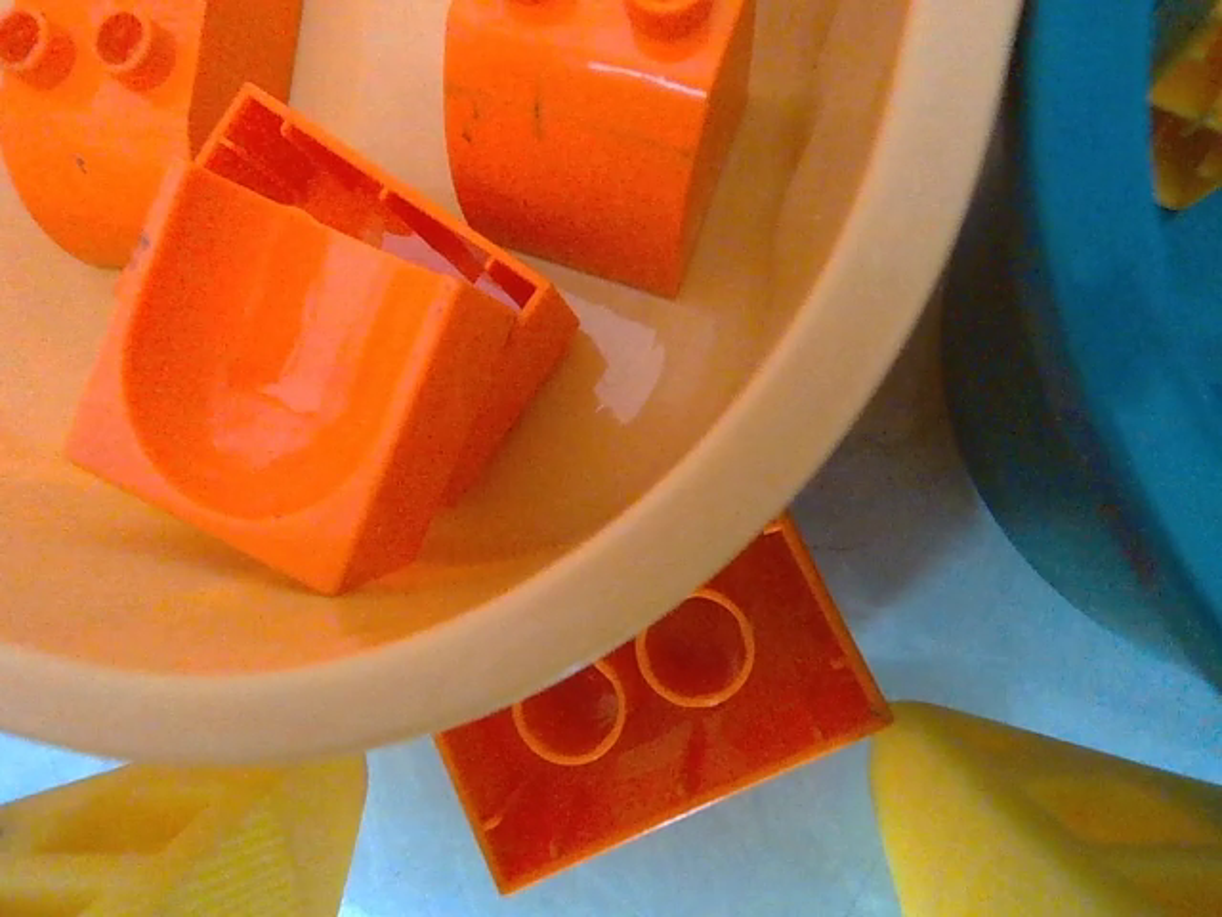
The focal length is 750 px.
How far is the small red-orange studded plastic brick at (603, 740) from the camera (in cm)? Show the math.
Actual span ≈ 4.5 cm
Opposite edges: (466, 812), (839, 619)
Span in pixels = √((839 - 466)² + (812 - 619)²) = 420 px
Distance = focal length · actual span / span in pixels = 750 · 4.5 / 420 = 8.0 cm
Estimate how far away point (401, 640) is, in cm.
4.4
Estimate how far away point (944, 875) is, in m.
0.075
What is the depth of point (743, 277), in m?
0.104
